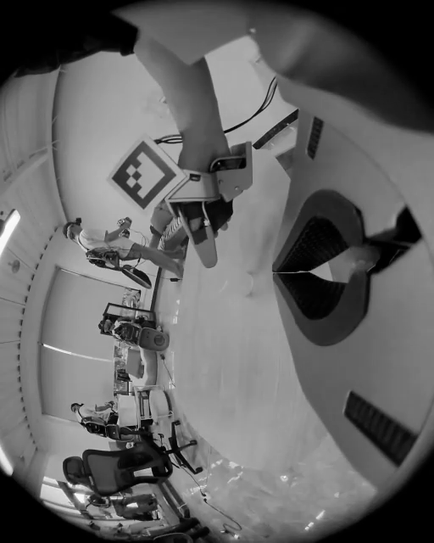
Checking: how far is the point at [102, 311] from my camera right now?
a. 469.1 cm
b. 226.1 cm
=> b.
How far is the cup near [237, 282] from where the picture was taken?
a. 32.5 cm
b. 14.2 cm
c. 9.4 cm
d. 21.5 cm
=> d.
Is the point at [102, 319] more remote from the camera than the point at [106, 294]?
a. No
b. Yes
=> a.
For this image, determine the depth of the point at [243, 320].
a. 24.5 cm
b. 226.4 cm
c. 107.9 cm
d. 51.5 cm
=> a.
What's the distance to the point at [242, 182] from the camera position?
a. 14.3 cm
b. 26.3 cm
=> a.
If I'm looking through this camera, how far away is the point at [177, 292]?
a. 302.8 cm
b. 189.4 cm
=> b.
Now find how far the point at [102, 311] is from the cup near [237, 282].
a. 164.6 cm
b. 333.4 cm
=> b.
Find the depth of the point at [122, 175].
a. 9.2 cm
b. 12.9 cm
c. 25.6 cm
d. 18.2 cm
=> a.
